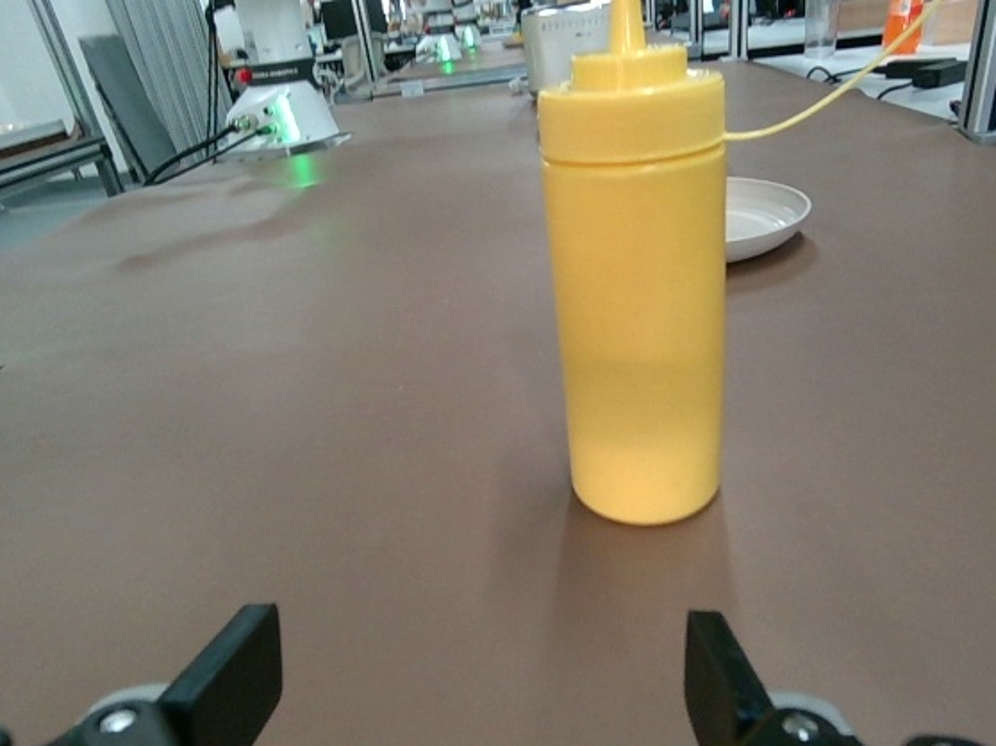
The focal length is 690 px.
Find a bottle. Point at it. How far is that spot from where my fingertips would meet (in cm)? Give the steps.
Where the fingertips would meet: pixel (488, 623), depth ≈ 16.4 cm
Bottle: pixel (634, 168), depth ≈ 20.4 cm
Ahead = object depth − fingertip depth = 20.4 − 16.4 = 4.0 cm
Right of the fingertips ≈ 4.0 cm
Down from the fingertips ≈ -12.0 cm
Distance = √(ahead² + right² + down²) = √(4.0² + 4.0² + (-12.0)²) = 13.3 cm
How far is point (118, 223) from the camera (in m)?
0.890
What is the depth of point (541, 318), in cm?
46.4
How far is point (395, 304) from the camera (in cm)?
52.1
